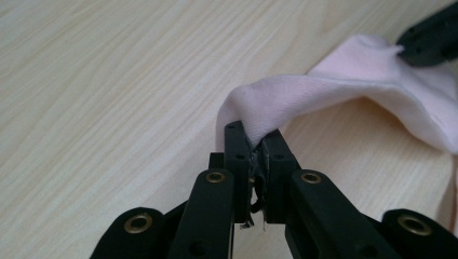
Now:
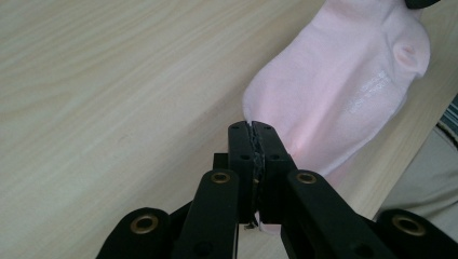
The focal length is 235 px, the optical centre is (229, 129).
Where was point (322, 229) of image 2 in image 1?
on the gripper
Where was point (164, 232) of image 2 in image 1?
on the gripper
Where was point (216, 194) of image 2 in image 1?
on the gripper
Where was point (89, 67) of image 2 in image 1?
[150, 194]
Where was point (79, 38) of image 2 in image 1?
[131, 149]
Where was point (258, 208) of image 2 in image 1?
on the gripper
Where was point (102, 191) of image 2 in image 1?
out of view
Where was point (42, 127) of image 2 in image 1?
out of view
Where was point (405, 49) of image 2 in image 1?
out of view
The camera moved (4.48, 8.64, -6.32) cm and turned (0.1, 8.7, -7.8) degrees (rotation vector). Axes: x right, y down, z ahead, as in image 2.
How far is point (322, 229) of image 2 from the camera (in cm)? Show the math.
In image 1: it moves with the camera, so can't triangulate
Estimated depth ≈ 5.4 cm
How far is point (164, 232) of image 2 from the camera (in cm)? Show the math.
In image 1: it moves with the camera, so can't triangulate
Estimated depth ≈ 5.7 cm
